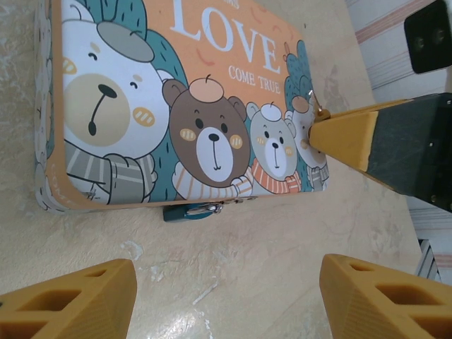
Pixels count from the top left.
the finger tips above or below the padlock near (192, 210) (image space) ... below
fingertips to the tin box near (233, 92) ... 9 centimeters
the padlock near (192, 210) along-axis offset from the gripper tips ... 7 centimeters
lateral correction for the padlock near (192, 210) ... left 2 centimeters
